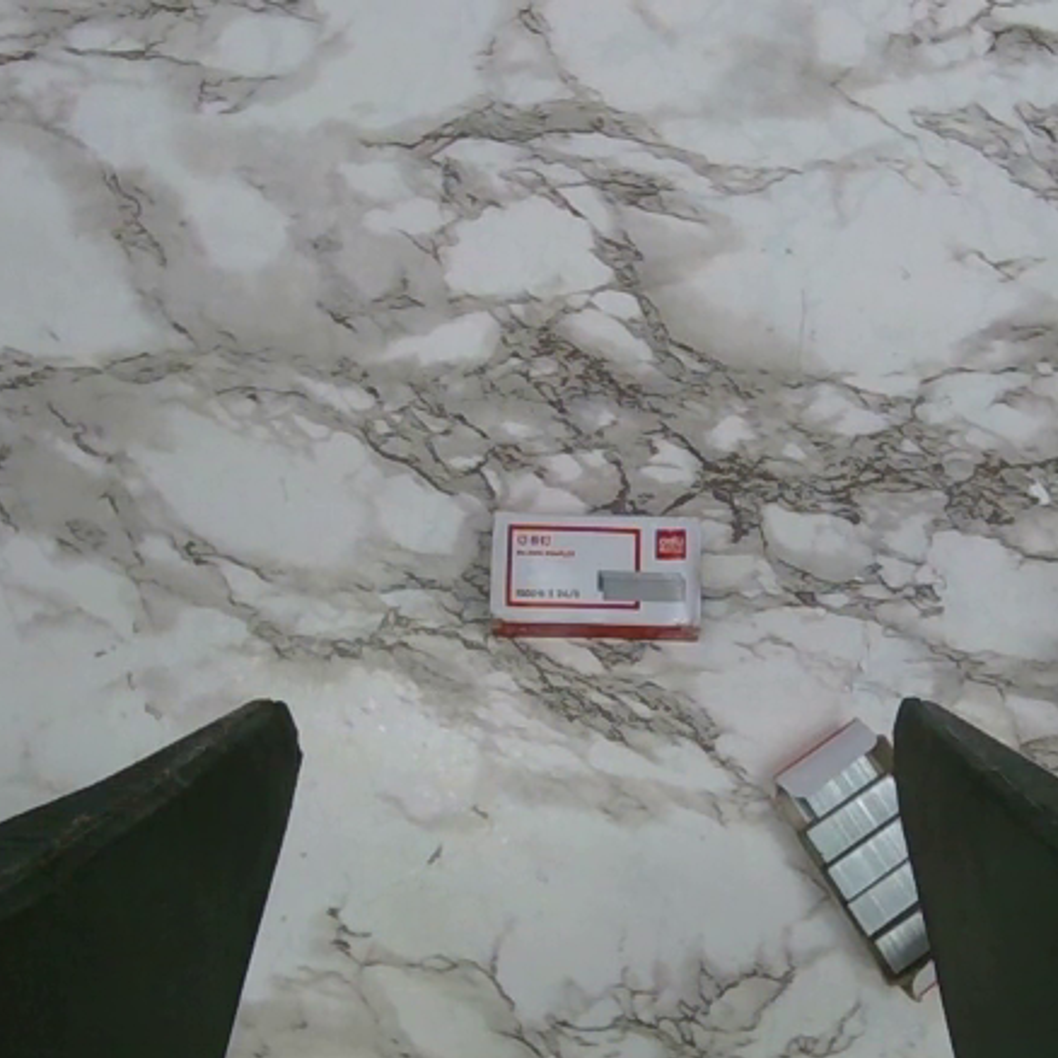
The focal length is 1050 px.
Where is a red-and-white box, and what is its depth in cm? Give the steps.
Position in the image: (593, 576)
Endpoints: (491, 572), (696, 578)
Size in pixels = √((696 - 491)² + (578 - 572)²) = 205 px
True size ≈ 6.6 cm
Depth = focal length · true size / size in pixels = 1050 · 6.6 / 205 = 33.8 cm
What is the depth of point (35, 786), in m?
0.329
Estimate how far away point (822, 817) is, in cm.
34.0
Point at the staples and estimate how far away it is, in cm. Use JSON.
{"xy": [865, 834], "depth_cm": 33.9}
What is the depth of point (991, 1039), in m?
0.110
